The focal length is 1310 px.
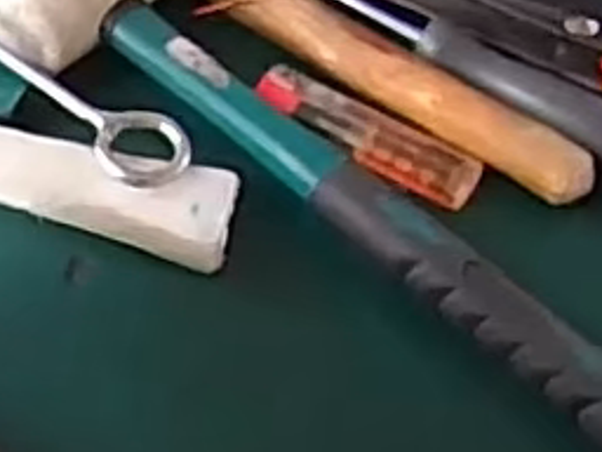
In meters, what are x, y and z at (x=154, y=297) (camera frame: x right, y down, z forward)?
(-0.050, 0.024, 0.444)

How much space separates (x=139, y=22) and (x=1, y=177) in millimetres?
80

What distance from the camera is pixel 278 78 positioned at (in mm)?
491

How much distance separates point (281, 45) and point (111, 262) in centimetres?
11.4

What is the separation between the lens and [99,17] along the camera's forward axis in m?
0.473

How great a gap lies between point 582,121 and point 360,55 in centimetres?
8.4

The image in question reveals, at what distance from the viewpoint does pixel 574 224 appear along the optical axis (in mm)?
506

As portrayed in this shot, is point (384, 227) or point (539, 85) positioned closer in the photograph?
point (384, 227)

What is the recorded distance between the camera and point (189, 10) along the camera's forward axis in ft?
1.659

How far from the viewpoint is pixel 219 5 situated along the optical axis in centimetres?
50.4

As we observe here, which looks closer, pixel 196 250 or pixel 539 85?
pixel 196 250

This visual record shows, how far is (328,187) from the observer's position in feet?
1.484

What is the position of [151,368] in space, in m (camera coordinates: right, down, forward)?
(-0.050, 0.047, 0.433)

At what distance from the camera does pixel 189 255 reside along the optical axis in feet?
1.451

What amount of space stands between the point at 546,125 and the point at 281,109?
0.311 feet

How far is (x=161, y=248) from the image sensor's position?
1.452 feet

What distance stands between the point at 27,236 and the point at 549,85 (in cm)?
20.2

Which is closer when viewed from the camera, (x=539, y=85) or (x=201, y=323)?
(x=201, y=323)

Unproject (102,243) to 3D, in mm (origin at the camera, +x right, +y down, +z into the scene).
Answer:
(-69, 6, 449)

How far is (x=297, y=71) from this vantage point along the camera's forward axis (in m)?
0.495

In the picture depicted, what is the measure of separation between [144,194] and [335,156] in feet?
0.219
